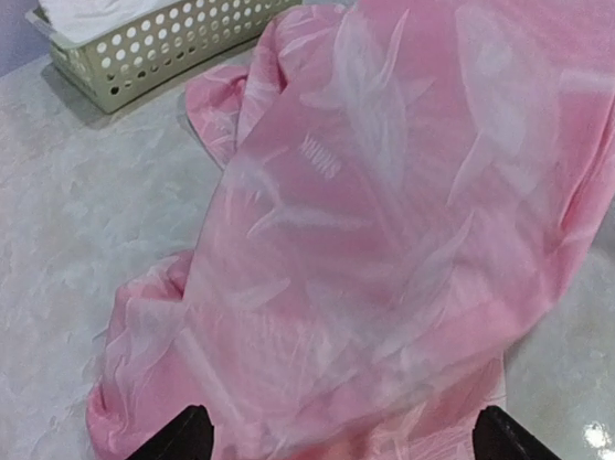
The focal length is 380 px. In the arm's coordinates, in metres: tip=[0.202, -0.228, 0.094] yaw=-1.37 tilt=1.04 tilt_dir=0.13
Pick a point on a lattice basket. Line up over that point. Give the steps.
Lattice basket: pixel (119, 65)
Spot straight below the gripper: (321, 444)
Offset right in the picture ≈ -0.191 m
Offset up in the picture ≈ 0.262 m
Picture right, in the arm's axes = (cos(yaw), sin(yaw)) = (cos(-1.37), sin(-1.37)) = (0.199, -0.980)
Picture up, in the arm's axes = (-sin(yaw), cos(yaw)) = (0.980, 0.199)
Move = offset right × picture right + offset up × picture up = -0.191 × (0.199, -0.980) + 0.262 × (0.980, 0.199) = (0.219, 0.239) m
New position = tip + move = (0.202, -0.228) + (0.219, 0.239) = (0.421, 0.011) m
Distance to move = √(0.219² + 0.239²) = 0.324 m
Lined up already (within 0.02 m)? 0.324 ≥ 0.02, so no
